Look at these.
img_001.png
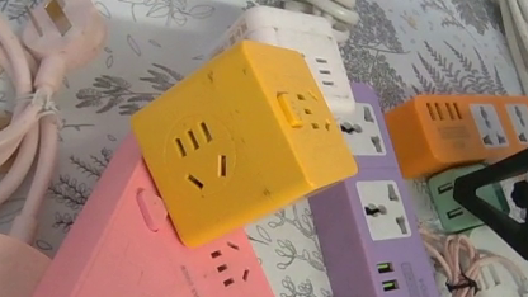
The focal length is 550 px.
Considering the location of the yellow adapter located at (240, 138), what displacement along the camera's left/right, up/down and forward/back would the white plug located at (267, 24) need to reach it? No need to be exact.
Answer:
18 mm left, 63 mm down, 74 mm back
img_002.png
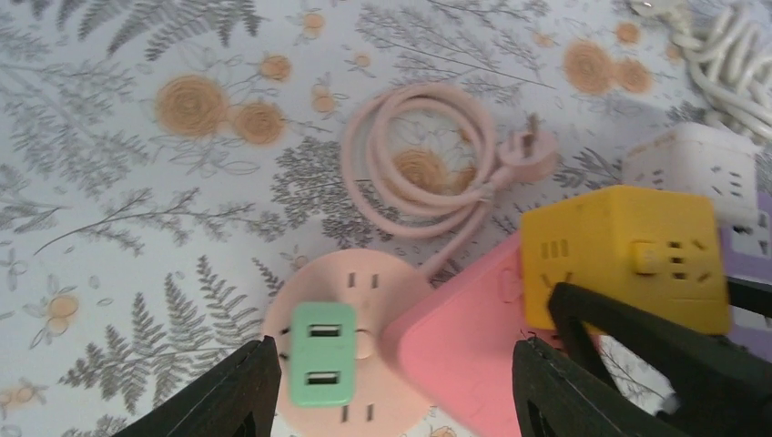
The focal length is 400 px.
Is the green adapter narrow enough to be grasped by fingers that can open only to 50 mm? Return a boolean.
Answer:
true
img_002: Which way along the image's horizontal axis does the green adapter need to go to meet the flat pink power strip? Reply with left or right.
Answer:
right
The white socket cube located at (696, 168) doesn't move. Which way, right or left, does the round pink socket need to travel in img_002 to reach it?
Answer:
right
